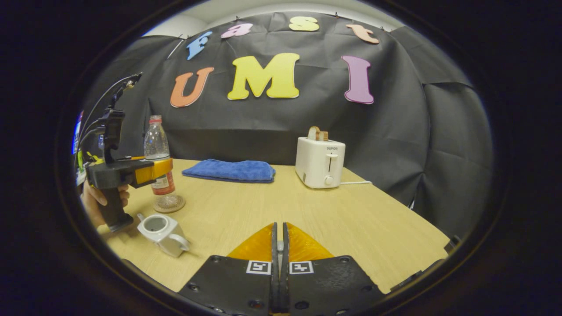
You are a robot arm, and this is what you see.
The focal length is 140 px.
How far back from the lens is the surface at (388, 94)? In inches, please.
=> 17.5in
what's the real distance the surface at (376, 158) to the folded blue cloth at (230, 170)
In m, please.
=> 0.662m
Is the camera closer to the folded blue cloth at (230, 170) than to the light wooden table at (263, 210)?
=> No
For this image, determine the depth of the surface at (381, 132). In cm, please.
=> 53.4cm
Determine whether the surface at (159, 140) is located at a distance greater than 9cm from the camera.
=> Yes
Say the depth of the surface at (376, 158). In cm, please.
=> 58.7cm
